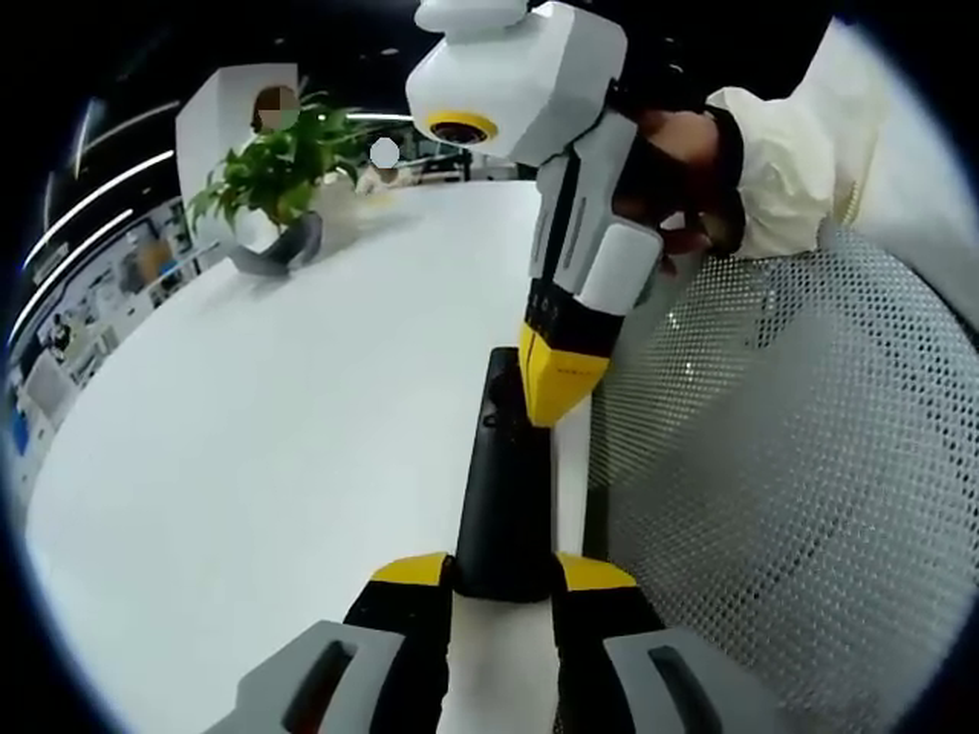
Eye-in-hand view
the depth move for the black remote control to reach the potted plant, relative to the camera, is farther
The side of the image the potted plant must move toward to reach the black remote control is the right.
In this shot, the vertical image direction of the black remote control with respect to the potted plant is down.
